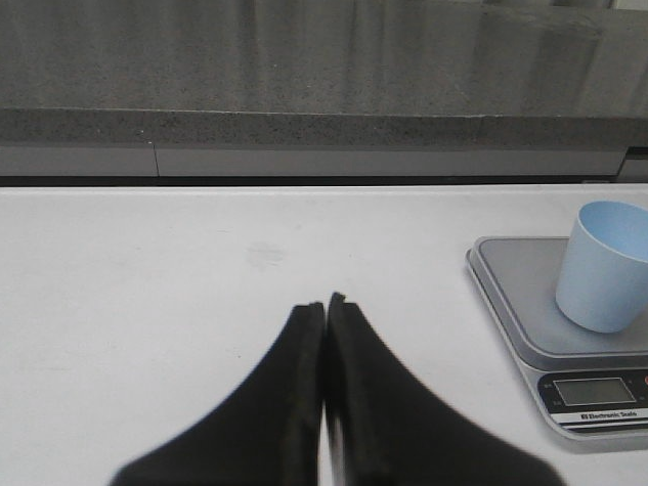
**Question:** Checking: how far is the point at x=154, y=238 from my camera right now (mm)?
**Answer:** 491 millimeters

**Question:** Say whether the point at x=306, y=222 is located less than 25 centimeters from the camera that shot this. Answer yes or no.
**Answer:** No

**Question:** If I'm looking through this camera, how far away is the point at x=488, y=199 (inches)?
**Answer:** 23.7 inches

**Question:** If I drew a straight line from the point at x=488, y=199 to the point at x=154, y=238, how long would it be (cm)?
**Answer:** 38.1 centimeters

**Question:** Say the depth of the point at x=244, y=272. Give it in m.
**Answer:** 0.464 meters

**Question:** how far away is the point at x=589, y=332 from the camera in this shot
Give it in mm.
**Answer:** 395 millimeters

